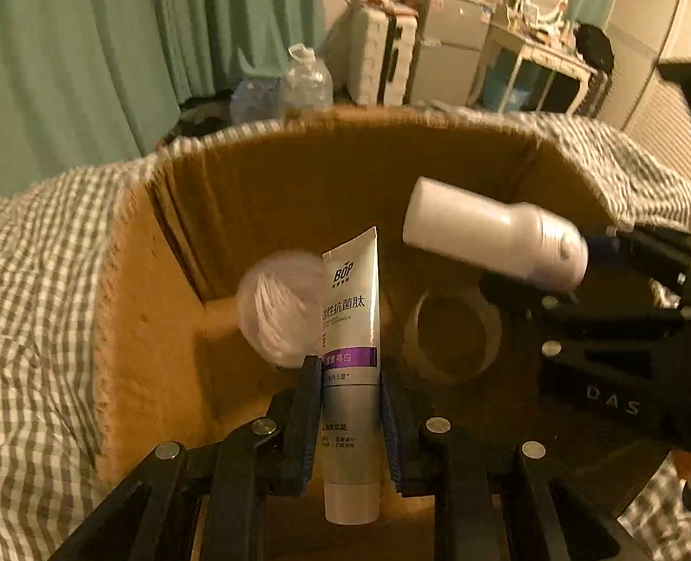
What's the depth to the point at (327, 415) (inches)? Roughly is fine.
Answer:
4
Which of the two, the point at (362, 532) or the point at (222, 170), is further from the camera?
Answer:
point at (362, 532)
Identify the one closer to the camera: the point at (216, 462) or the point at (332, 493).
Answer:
point at (216, 462)
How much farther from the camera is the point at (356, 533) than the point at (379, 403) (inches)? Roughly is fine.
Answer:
3
